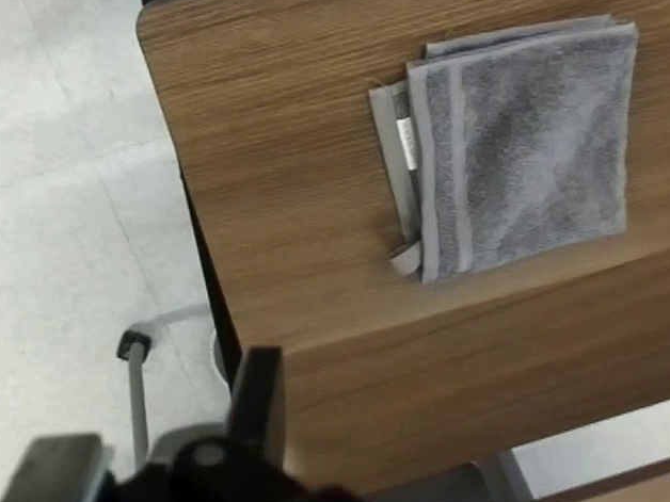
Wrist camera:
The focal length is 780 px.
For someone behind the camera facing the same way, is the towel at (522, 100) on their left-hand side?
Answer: no
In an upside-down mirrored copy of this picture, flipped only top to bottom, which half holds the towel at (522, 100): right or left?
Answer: right
